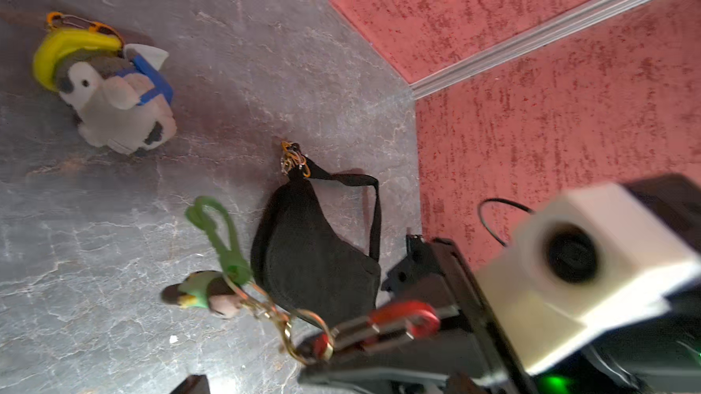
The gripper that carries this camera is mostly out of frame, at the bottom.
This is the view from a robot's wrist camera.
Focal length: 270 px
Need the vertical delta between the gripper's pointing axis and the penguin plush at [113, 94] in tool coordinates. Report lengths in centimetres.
A correction of 8.6 centimeters up.
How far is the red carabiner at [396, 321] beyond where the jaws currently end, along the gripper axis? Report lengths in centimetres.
I'd say 3.3 centimeters.
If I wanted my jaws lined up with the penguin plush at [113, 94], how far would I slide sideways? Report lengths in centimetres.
14.8 centimeters to the left, roughly.
